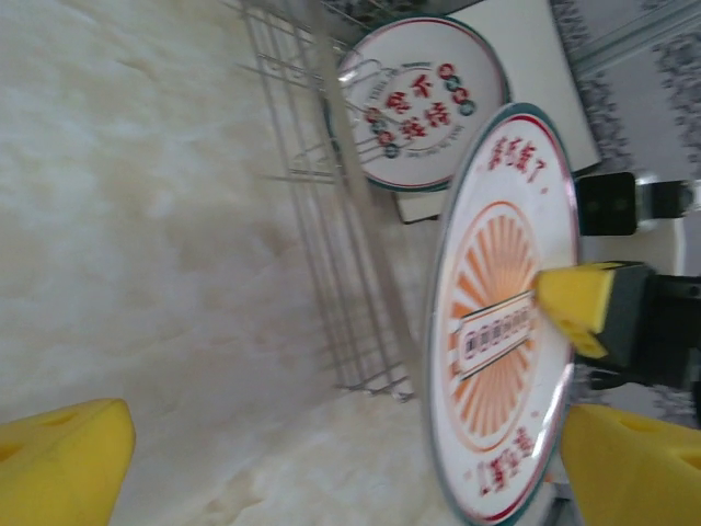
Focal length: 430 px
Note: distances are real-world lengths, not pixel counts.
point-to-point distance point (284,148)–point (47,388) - 27.7 centimetres
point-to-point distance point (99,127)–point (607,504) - 31.6 centimetres
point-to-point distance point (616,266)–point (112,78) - 33.7 centimetres
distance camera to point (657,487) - 6.7 centimetres
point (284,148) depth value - 41.2 centimetres
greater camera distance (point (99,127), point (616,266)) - Point (99,127)
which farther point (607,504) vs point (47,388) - Point (47,388)
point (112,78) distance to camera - 29.3 centimetres
